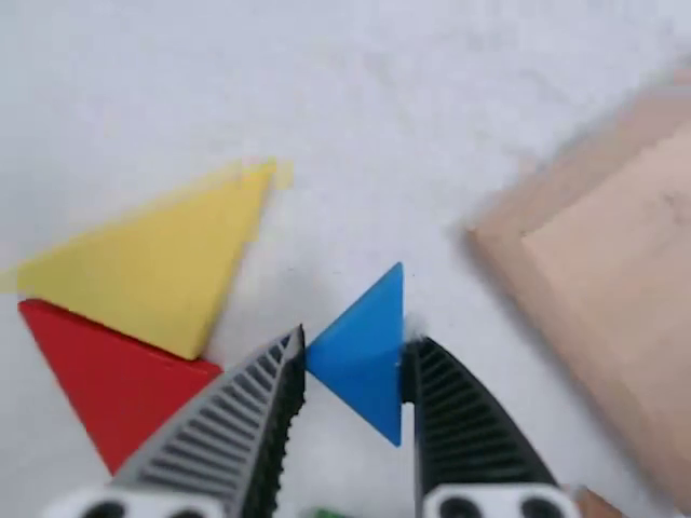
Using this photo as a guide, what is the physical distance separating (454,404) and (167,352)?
9.7 centimetres

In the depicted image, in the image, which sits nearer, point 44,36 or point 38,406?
point 44,36

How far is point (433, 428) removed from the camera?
91 millimetres

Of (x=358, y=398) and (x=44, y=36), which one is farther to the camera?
(x=44, y=36)

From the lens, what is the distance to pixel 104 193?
0.155 metres

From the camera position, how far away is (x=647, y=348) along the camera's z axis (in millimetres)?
149

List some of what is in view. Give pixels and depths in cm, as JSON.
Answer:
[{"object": "yellow triangle", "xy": [151, 264], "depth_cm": 14.8}, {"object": "small blue triangle", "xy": [367, 346], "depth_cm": 11.5}]

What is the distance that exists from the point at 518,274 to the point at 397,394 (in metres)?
0.055

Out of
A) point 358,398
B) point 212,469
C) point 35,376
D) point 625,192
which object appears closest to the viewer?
point 212,469

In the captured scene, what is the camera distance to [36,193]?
0.515ft

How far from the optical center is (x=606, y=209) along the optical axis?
0.142 metres

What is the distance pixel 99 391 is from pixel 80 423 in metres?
0.027

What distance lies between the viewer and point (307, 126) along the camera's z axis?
0.146 metres

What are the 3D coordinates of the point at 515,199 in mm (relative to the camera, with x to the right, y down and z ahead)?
(50, -18, 145)

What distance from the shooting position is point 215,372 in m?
0.155

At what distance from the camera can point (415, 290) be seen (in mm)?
153

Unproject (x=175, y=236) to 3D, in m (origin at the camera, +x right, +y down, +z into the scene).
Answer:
(-0.051, -0.007, 0.147)
